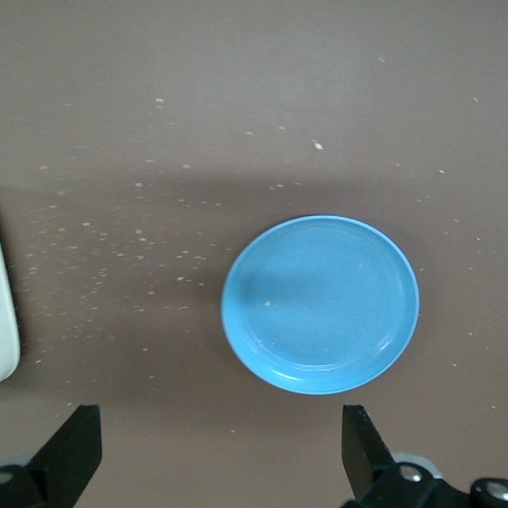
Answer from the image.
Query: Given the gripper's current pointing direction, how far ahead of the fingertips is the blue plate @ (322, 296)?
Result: I'd say 265 mm.
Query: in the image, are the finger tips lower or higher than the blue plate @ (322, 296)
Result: The finger tips are lower in the image.
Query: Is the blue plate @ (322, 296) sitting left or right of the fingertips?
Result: Right for the blue plate @ (322, 296).
